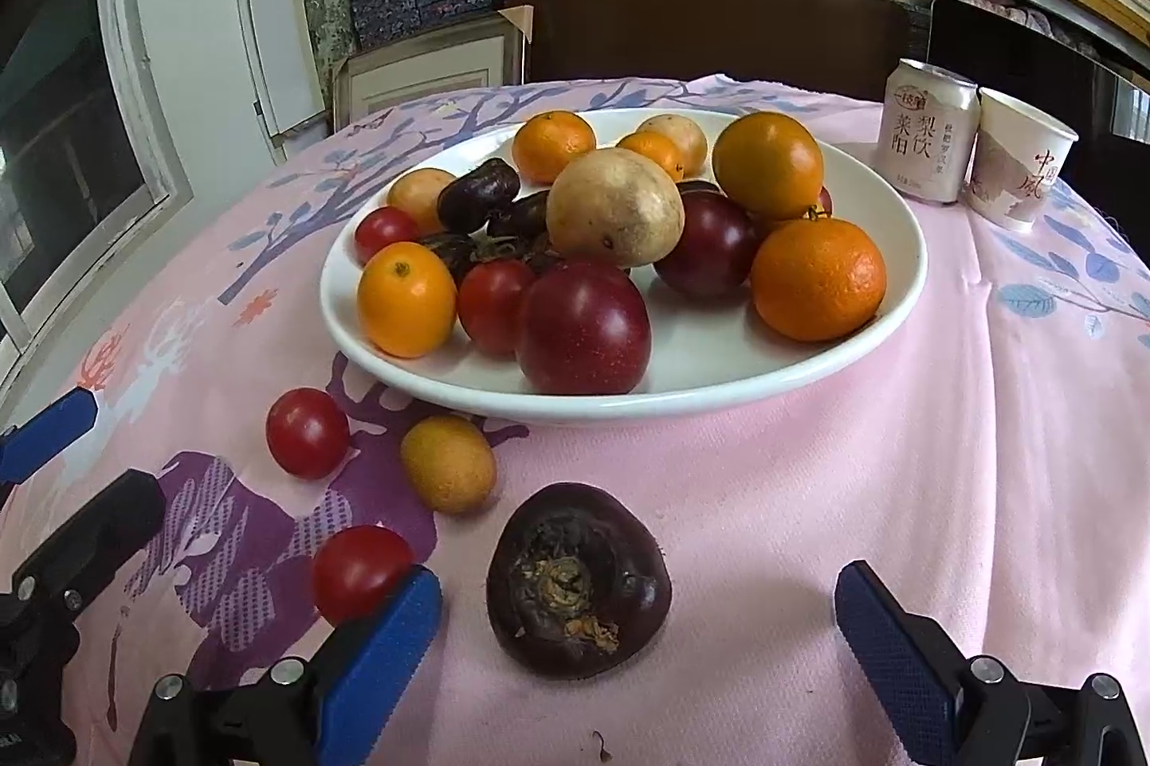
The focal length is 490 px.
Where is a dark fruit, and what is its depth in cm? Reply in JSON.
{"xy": [578, 578], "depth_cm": 10.4}
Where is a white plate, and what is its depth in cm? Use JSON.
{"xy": [715, 359], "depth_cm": 16.0}
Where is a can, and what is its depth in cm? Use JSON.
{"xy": [932, 107], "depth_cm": 20.7}
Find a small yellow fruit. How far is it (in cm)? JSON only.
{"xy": [449, 459], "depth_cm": 12.1}
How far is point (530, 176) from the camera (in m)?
0.25
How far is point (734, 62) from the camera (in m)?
0.81
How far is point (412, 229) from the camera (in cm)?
18.5
